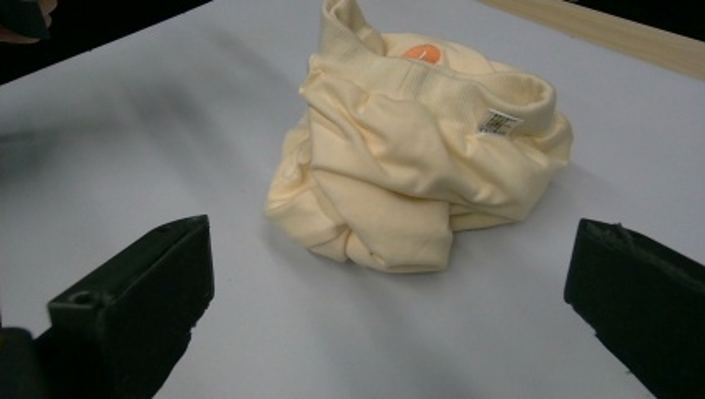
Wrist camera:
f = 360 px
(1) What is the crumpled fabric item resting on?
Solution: A plain, light-coloured tabletop
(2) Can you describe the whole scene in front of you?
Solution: A crumpled pale yellow garment with a ribbed band lies on a plain white or light grey surface. It has a small white tag with dark markings, and a bit of orange shows near its top. My two dark gripper jaws are open on either side of the view.
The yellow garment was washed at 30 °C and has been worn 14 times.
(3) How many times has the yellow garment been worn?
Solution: It has been worn 14 times.
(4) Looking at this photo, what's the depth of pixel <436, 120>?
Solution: 195 millimetres
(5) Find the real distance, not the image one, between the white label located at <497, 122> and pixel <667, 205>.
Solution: 128 millimetres
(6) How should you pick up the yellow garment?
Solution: Pinch a fold and lift gently
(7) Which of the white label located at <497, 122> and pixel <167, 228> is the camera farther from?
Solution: the white label located at <497, 122>
